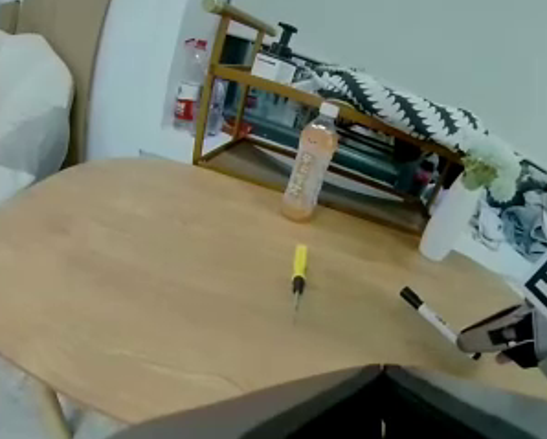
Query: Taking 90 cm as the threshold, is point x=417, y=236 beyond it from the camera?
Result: Nope.
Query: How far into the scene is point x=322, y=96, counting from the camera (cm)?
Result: 58.6 cm.
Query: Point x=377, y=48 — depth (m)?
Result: 0.875 m.
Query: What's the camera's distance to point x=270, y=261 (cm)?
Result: 42.3 cm.
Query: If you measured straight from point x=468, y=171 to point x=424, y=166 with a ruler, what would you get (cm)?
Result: 51.6 cm.
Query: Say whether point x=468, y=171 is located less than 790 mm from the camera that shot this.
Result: Yep.
